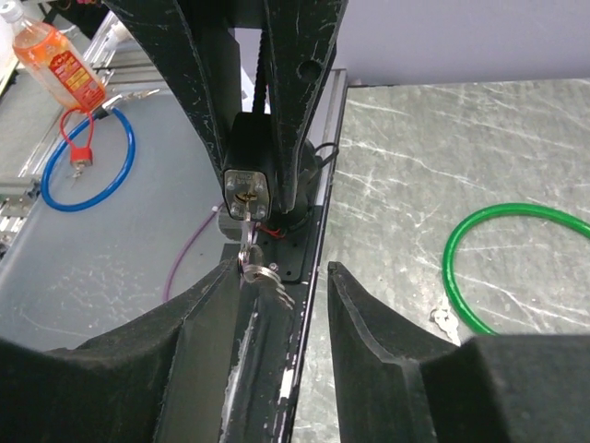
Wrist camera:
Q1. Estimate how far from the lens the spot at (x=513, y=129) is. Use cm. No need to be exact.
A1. About 56 cm from the camera.

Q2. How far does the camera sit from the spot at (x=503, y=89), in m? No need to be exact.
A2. Its depth is about 0.60 m.

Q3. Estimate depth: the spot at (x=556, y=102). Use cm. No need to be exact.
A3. The spot at (x=556, y=102) sits about 56 cm away.

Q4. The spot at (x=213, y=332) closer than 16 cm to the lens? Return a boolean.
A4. true

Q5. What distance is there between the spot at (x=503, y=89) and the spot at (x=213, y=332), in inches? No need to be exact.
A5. That's roughly 25 in.

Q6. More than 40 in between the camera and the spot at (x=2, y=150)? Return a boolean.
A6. true

